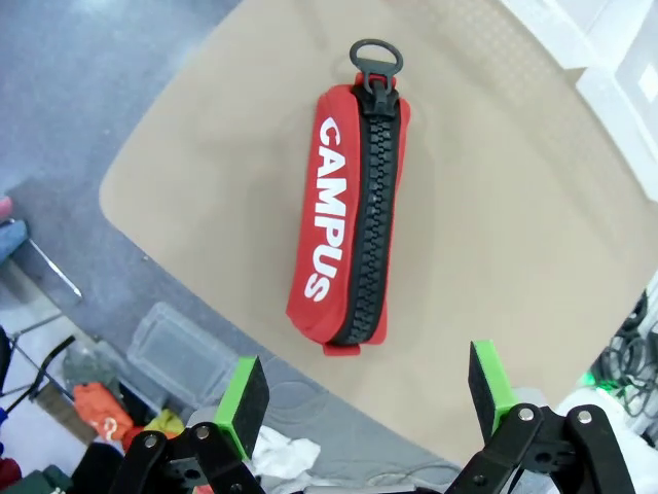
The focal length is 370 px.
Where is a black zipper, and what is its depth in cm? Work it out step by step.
Position in the image: (380, 126)
Edge pixels: (356, 342), (378, 94)
Apparent size = sqrt((378 - 356)^2 + (342 - 94)^2) = 249 px
Real size ≈ 17.4 cm
Depth = focal length * real size / apparent size = 370 * 17.4 / 249 = 25.9 cm
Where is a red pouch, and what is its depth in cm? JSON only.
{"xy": [336, 301], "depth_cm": 26.2}
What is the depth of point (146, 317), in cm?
128.1
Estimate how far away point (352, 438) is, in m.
1.422
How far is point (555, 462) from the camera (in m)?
0.080
